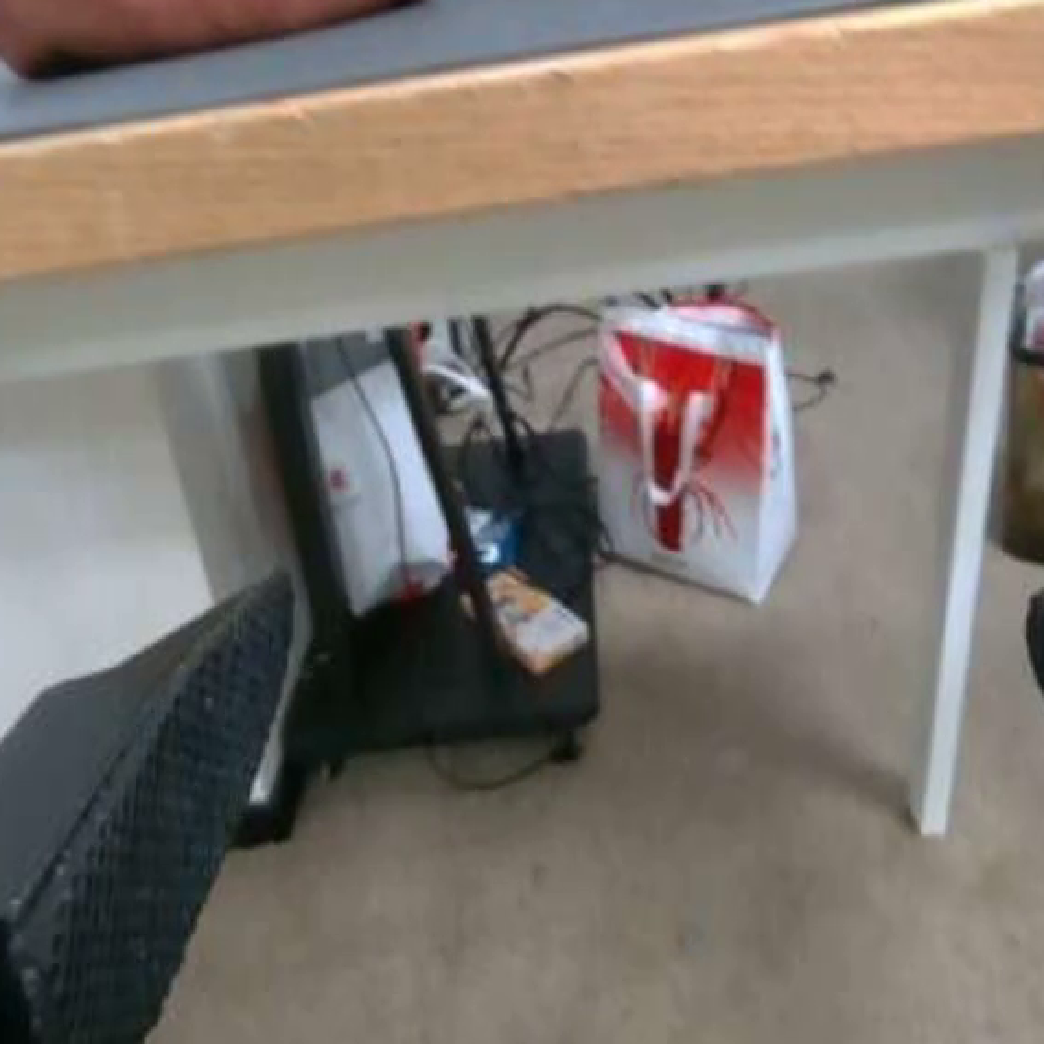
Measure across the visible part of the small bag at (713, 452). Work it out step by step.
Physical span ≈ 30.3 cm
Edge pixels: (598, 455), (792, 450)
Span in pixels = √((792 - 598)² + (455 - 450)²) = 194 px
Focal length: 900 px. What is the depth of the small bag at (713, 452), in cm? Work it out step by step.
Depth = focal length · physical span / span in pixels = 900 · 30.3 / 194 = 140.6 cm
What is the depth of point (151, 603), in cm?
100.1
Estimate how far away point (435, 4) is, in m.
0.312
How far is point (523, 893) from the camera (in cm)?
102.2
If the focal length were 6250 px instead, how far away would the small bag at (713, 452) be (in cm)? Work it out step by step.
Depth = focal length · physical span / span in pixels = 6250 · 30.3 / 194 = 976.2 cm
